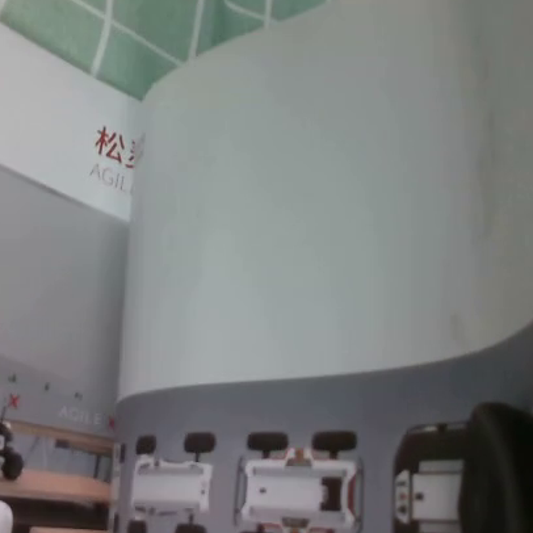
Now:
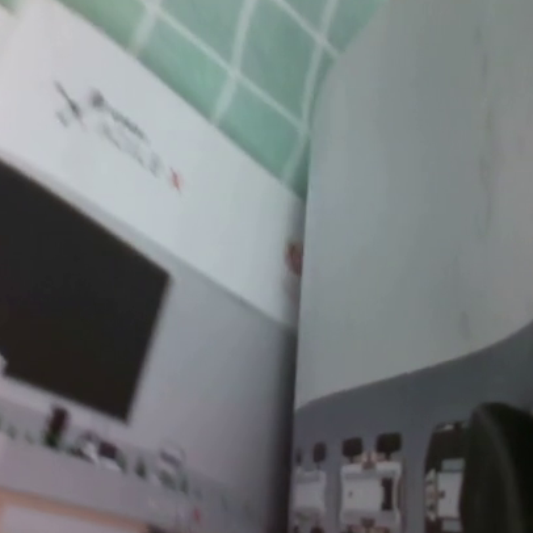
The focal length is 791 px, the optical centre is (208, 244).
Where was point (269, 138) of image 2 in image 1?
[67, 29]
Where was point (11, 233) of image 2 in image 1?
out of view
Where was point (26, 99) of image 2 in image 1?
out of view
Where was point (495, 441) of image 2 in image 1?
on the gripper
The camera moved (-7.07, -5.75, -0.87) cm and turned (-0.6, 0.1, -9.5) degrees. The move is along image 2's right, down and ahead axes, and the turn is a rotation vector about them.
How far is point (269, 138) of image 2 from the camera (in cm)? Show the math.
Match in image 1: (67, 29)
Lens distortion: small
Corrected for the turn = (67, 29) rotated by (0.6, -0.1, 9.5) degrees = (103, 0)
Disparity in x = 103 - 269 = -166 px
Pixels from centre = 103 - 208 = -105 px
Depth = (focal length * move right - pixels from centre * move ahead) / disparity = (791 * (-7.07) - (-105) * (-0.87)) / (-166) = (-5592.37 - 91.35) / (-166) = -5683.72 / (-166) = 34.2 cm
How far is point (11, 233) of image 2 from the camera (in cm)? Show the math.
Match in image 1: out of view, so can't triangulate
Depth ≈ 25.0 cm
